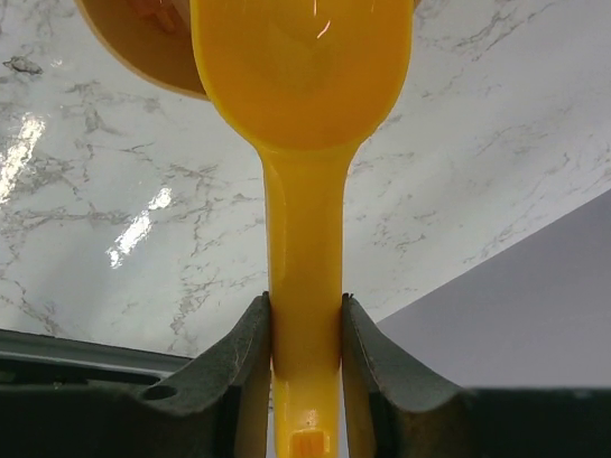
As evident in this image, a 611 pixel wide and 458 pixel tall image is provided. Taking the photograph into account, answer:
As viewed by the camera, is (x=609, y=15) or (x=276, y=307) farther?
(x=609, y=15)

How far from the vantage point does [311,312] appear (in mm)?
126

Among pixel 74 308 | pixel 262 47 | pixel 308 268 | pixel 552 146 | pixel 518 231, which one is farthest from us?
pixel 518 231

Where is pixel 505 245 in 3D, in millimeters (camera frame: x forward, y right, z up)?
(371, 171, -15)

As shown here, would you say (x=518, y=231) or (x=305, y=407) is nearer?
(x=305, y=407)

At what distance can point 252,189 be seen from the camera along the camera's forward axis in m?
0.26

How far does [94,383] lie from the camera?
0.42 m

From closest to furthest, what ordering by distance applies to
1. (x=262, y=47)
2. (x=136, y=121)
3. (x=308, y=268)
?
(x=262, y=47)
(x=308, y=268)
(x=136, y=121)

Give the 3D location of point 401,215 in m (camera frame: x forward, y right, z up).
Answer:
(0.309, 0.068, 0.009)

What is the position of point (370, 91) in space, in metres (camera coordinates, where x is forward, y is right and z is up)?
(0.104, 0.015, 0.032)

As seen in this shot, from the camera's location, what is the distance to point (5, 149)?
20.8cm

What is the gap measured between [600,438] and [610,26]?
254 millimetres

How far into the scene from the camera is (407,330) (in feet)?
1.63

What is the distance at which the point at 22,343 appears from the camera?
1.167 ft

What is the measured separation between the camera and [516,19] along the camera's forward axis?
203 mm

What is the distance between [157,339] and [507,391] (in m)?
0.40

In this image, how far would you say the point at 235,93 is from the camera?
0.10m

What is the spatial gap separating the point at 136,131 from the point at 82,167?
3.7 cm

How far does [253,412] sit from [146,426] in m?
0.05

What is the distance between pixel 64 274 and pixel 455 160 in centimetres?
26.5

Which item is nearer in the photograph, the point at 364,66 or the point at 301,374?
the point at 364,66

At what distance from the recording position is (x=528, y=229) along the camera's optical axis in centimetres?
35.8

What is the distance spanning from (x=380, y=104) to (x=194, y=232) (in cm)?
19.9
